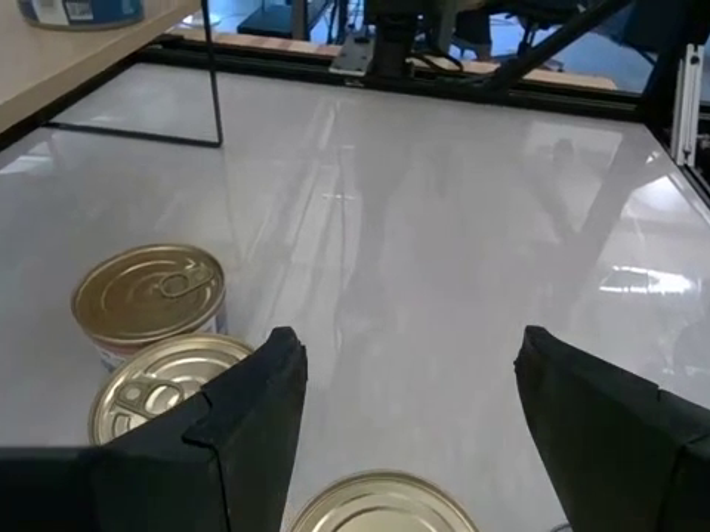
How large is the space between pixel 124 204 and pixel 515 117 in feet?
1.601

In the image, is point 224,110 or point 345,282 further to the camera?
point 224,110

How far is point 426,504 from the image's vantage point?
201 mm

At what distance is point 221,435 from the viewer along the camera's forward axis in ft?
0.202

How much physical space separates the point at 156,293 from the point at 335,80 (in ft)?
1.572

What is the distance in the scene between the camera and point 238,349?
0.258 metres

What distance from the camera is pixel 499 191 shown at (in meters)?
0.489

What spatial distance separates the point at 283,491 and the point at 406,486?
136 mm

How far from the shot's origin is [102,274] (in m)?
0.296

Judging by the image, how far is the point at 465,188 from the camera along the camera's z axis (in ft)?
1.606

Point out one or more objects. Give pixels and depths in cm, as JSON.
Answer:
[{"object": "gold pull-tab tin", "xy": [376, 507], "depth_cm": 20.1}]

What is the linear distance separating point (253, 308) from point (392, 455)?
144 mm

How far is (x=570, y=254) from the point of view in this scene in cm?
41.5

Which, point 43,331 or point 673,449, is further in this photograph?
point 43,331

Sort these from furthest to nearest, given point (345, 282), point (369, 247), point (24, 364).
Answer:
point (369, 247)
point (345, 282)
point (24, 364)

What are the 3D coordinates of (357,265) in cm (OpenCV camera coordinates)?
(0.2, -0.1, 38.7)

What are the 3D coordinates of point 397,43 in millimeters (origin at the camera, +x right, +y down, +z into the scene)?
(57, -298, 641)

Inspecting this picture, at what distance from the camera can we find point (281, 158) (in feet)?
1.676
